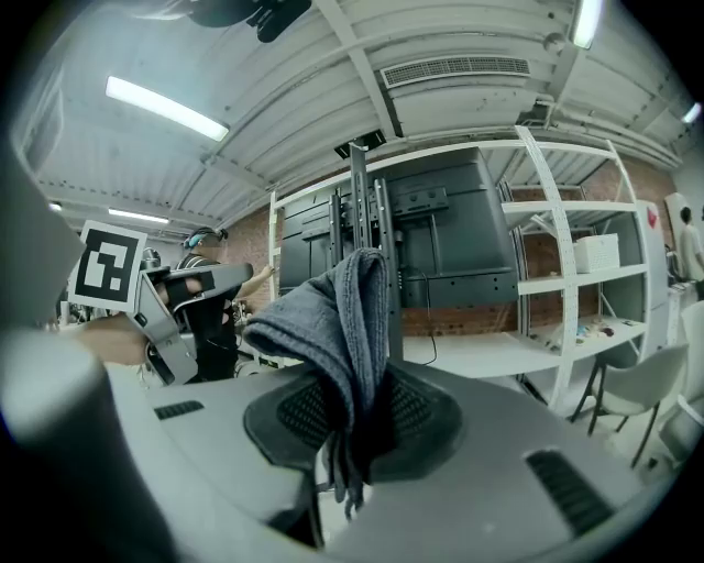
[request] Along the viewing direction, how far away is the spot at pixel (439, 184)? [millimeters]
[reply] 600
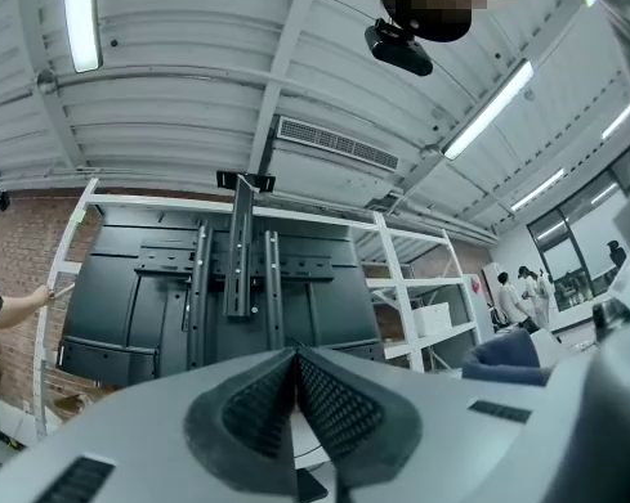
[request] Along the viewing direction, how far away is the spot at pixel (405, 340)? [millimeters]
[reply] 1094
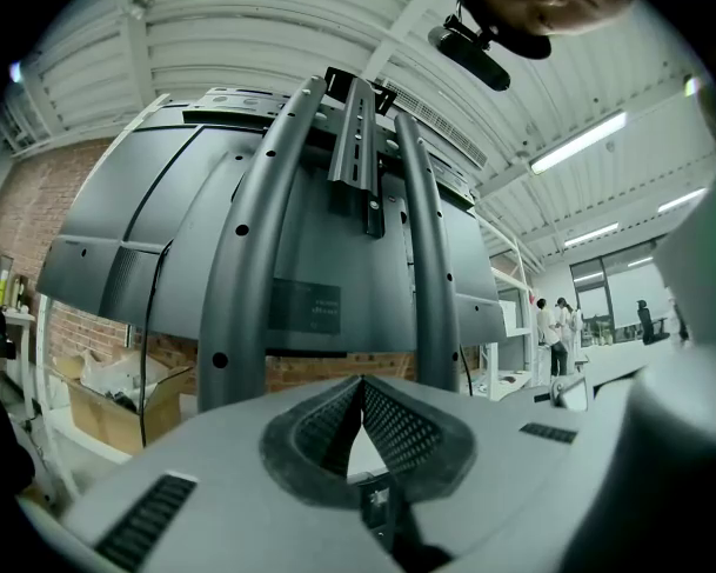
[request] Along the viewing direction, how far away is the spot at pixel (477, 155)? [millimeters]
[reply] 1299
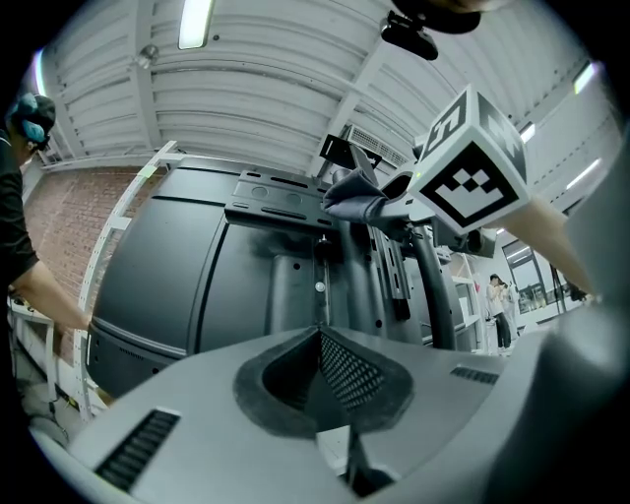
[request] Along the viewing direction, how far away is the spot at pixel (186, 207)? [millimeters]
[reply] 286
